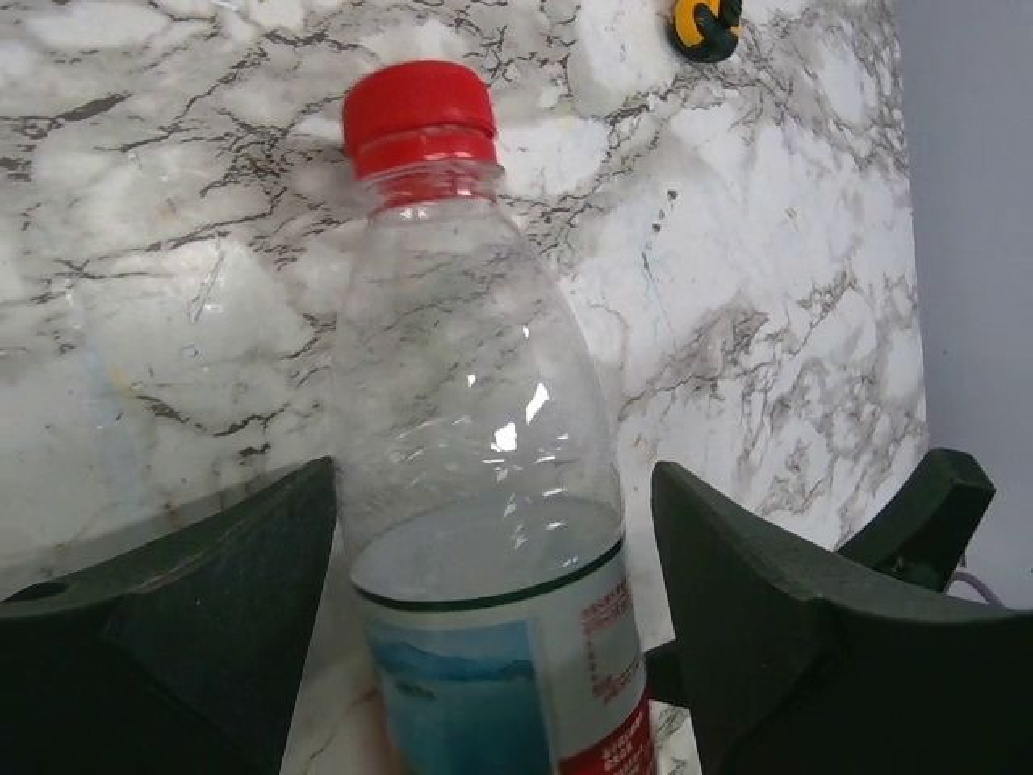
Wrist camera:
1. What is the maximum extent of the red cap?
roughly 3.0 cm
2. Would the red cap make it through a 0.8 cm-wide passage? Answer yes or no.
no
